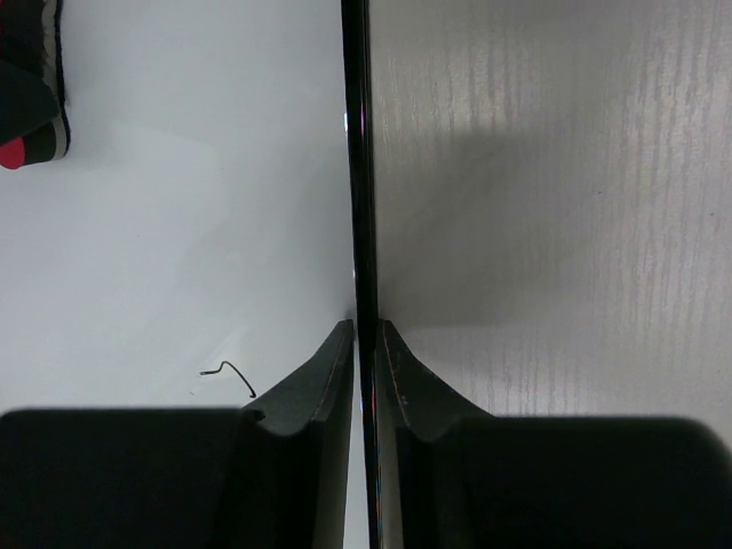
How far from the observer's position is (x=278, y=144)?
0.446ft

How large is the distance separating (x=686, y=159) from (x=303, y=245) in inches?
4.16

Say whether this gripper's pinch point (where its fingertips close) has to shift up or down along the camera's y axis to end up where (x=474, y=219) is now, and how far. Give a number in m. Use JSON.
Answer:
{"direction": "up", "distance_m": 0.035}

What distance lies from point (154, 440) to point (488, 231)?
0.11 meters

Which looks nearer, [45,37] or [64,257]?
[45,37]

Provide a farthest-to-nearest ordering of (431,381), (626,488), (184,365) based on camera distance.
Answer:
(184,365) → (431,381) → (626,488)

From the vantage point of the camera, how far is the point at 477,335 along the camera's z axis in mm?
136

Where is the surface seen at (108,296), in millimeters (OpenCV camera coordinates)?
(-113, 7, 192)

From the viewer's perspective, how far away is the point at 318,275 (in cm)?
14.7

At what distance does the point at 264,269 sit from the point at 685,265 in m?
0.12

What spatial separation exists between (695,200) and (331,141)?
94 millimetres

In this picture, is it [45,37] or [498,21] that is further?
[45,37]

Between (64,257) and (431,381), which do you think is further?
(64,257)

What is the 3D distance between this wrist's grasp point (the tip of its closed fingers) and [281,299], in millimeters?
32

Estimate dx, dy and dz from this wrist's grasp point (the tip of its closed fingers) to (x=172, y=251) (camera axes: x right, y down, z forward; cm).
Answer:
(-7.2, -2.9, 1.8)

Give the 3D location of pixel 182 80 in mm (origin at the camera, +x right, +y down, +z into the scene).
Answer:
(-58, -63, 140)

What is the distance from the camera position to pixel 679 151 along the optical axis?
0.10 metres

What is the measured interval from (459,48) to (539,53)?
0.063 feet

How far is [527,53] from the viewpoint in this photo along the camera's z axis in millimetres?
106

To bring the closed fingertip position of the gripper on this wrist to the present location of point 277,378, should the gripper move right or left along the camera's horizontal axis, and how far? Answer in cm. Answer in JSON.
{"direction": "left", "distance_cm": 3.3}

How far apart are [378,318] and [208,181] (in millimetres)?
73

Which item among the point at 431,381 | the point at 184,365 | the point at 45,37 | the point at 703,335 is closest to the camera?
the point at 431,381

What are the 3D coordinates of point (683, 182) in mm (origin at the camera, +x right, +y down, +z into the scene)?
(75, -23, 105)

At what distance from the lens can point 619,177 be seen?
0.357ft

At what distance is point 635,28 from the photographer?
0.322ft

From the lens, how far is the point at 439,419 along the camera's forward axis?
73 mm

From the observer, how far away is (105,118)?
15.7 cm
